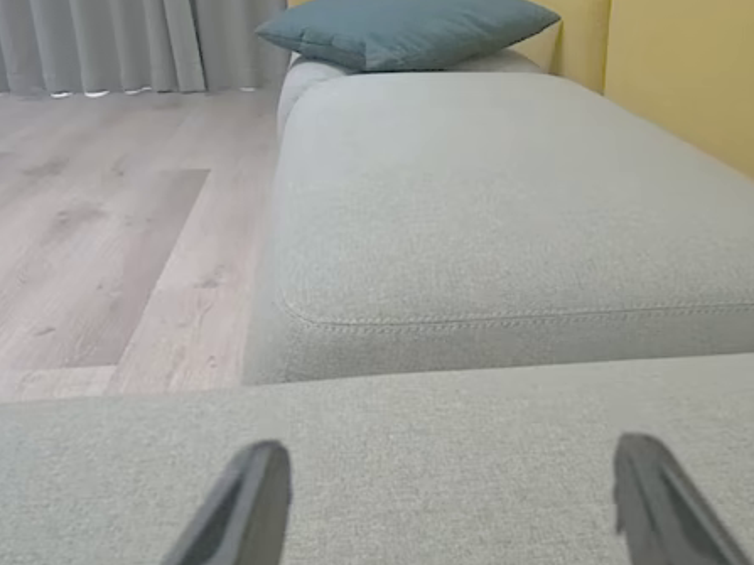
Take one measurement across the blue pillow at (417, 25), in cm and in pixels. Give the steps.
Real size ≈ 65.3 cm
Opposite edges: (257, 30), (557, 21)
Apparent size = sqrt((557 - 257)^2 + (30 - 21)^2) = 300 px
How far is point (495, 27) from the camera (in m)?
1.678
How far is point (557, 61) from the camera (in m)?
1.822
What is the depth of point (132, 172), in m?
2.323
